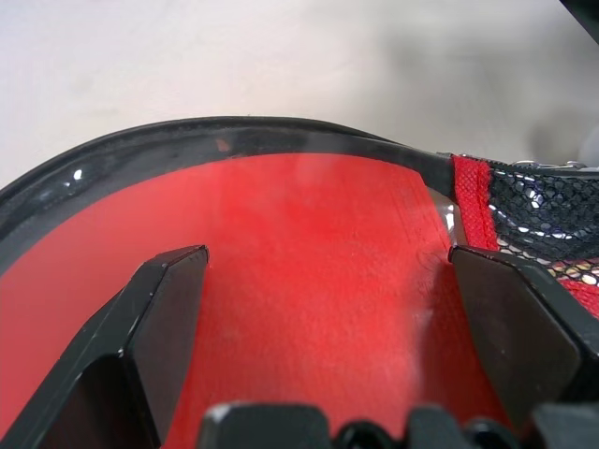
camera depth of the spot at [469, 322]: 92 mm
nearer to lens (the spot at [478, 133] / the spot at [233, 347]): The spot at [233, 347]
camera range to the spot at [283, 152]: 130 mm
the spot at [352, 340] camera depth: 95 mm
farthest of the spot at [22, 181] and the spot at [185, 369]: The spot at [22, 181]
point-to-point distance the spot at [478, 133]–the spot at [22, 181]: 192 mm
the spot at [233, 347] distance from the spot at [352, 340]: 30 mm
